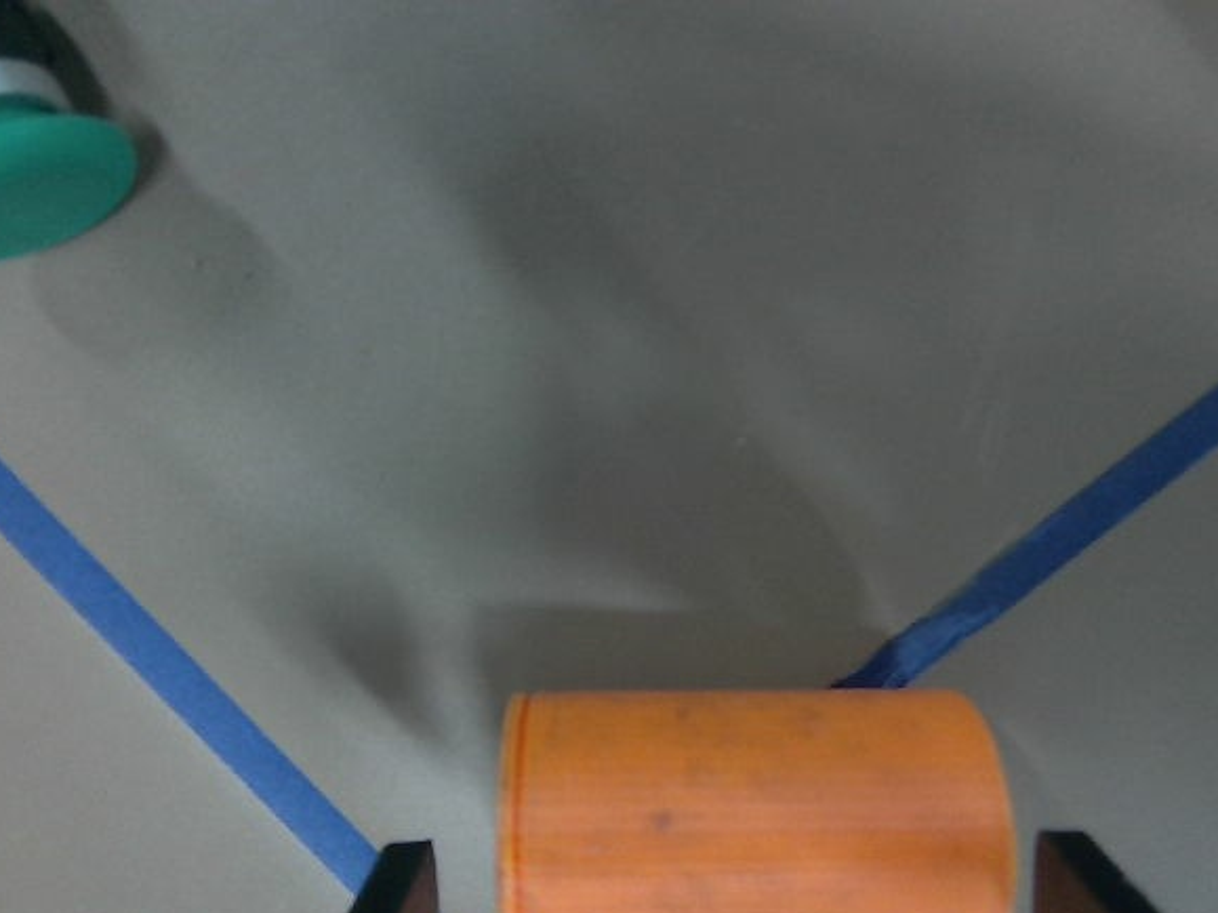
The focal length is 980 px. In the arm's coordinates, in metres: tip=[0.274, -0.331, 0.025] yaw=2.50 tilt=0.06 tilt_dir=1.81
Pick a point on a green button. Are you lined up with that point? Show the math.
Green button: pixel (53, 173)
Going straight down, the gripper lands at: (727, 858)
Gap right in the image ≈ -0.098 m
Gap up in the image ≈ 0.111 m
Image right, in the arm's axes = (cos(yaw), sin(yaw)) = (cos(2.50), sin(2.50)) = (-0.801, 0.598)
Image up, in the arm's axes = (-sin(yaw), cos(yaw)) = (-0.598, -0.801)
Move = gap right × image right + gap up × image up = -0.098 × (-0.801, 0.598) + 0.111 × (-0.598, -0.801) = (0.012, -0.148) m
New position = tip + move = (0.274, -0.331) + (0.012, -0.148) = (0.286, -0.479) m
Length of the move = √(0.012² + (-0.148)²) = 0.148 m
Lined up (within 0.02 m)? 0.148 ≥ 0.02, so no
